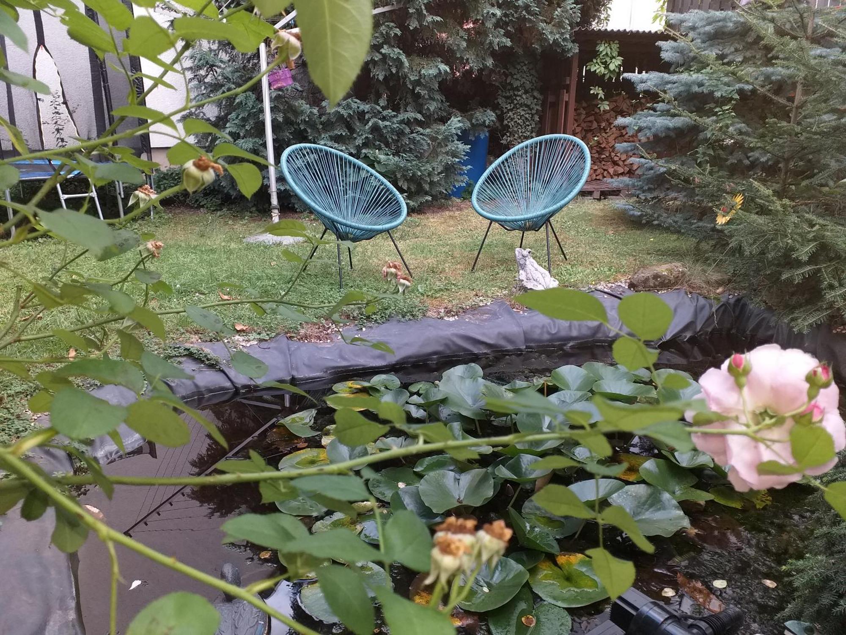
the turquoise chair at 342,195 vs the garden rock at 659,277 farther - The turquoise chair
camera-to-spot at 283,333 distance - 339 cm
depth at the spot at 78,63 - 573 cm
sensor-to-spot at 226,398 distance - 306 cm
the spot at 362,133 camera range - 602 cm
